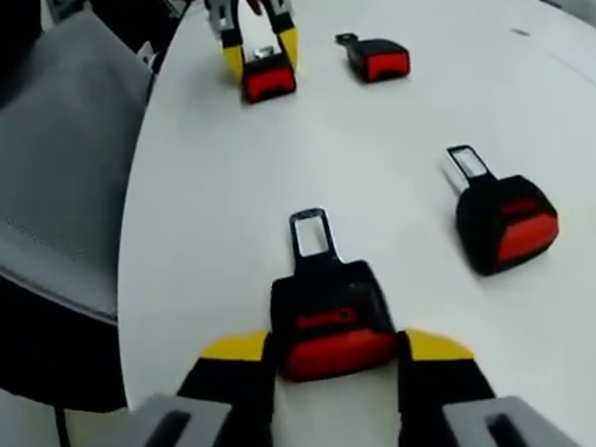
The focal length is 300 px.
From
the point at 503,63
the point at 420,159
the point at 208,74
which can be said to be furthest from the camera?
the point at 208,74

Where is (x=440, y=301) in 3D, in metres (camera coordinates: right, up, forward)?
(0.068, -0.039, 0.129)

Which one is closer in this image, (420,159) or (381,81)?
(420,159)

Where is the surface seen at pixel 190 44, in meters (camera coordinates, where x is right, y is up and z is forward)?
(-0.230, 0.360, 0.495)

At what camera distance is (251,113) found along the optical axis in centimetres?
25.8

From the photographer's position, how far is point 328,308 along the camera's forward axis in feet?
0.386

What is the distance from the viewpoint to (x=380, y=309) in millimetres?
114

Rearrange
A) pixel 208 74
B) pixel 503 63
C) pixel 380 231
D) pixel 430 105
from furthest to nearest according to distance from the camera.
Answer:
pixel 208 74, pixel 503 63, pixel 430 105, pixel 380 231

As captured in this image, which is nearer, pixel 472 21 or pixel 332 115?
pixel 332 115

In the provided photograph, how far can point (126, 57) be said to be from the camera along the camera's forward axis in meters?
0.361

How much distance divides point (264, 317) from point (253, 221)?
0.063 metres

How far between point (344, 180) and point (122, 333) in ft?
0.570

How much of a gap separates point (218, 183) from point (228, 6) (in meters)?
0.215

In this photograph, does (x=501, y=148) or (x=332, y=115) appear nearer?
(x=501, y=148)

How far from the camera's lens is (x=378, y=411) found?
0.106m

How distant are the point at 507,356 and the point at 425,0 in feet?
2.224

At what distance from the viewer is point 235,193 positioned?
7.86 inches

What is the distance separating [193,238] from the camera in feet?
0.603

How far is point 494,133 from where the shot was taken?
0.186 meters

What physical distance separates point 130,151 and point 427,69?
0.357m

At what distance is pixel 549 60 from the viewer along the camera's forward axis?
0.251 meters

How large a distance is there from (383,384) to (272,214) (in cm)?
11.6

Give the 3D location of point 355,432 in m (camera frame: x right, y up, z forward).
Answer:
(0.022, -0.091, 0.102)
